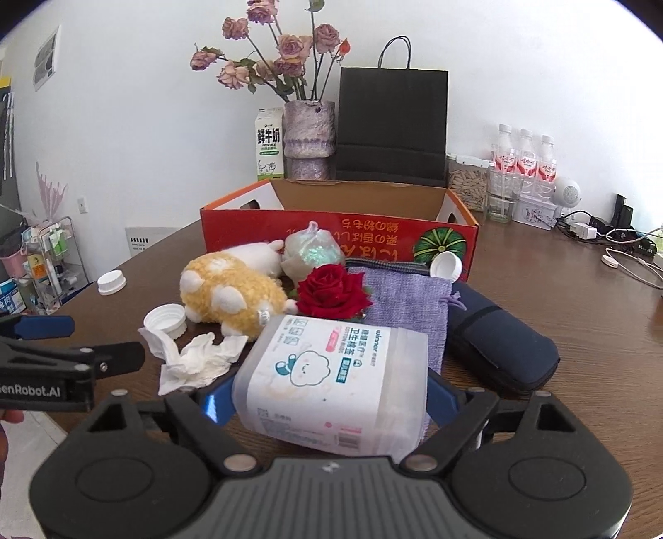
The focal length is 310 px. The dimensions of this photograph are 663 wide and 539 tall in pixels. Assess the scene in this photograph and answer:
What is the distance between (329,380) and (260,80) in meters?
0.733

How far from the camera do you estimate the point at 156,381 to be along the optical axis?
0.659 ft

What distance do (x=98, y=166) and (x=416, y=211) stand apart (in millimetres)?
1373

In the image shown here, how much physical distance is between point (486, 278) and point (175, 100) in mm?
1060

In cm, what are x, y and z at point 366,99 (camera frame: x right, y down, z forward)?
(7.8, -45.2, 58.9)

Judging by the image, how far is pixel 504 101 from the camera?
0.565 meters

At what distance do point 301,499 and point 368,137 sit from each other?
71.5cm

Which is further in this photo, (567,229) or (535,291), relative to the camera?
(567,229)

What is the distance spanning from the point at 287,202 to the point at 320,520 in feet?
1.824

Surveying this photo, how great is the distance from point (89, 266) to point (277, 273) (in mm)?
1685

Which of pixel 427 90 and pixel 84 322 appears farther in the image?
pixel 427 90

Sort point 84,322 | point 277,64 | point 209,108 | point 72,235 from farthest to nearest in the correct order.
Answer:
point 72,235
point 209,108
point 277,64
point 84,322

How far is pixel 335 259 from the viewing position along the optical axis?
29.9cm

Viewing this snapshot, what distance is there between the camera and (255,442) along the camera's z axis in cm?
16.2

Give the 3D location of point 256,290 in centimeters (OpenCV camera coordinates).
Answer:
(-5.5, -0.6, 22.1)

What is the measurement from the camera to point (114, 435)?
2.14 inches

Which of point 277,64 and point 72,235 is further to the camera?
point 72,235

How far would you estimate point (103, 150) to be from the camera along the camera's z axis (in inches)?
37.30

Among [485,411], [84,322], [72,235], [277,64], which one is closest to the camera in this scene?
[485,411]

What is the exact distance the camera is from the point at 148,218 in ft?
3.466

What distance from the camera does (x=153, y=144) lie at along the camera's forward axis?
88.6cm

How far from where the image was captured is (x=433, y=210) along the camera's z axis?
1.637 ft

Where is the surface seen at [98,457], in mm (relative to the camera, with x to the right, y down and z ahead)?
(-50, 34, 45)
